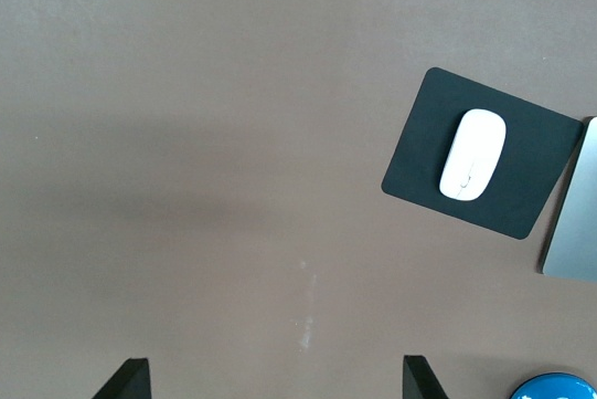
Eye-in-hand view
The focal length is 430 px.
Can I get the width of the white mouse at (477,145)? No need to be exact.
6 cm.
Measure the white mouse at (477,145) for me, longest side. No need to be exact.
11 cm.
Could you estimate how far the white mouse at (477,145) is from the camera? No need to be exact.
50 cm.
